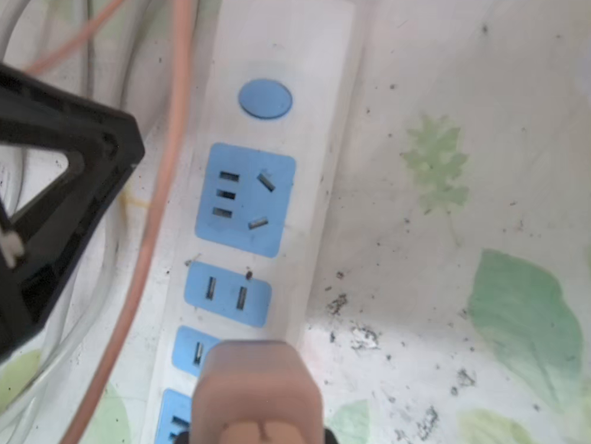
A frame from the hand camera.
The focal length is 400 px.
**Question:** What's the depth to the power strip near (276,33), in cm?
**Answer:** 13.9 centimeters

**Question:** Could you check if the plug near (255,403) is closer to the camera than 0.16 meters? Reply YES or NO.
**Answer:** YES

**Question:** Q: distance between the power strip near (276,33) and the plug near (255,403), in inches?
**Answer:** 4.5 inches

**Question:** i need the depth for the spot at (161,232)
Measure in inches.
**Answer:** 7.2 inches

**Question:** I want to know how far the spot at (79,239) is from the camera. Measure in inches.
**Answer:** 4.1 inches

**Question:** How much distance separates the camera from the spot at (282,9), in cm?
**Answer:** 13.8 centimeters

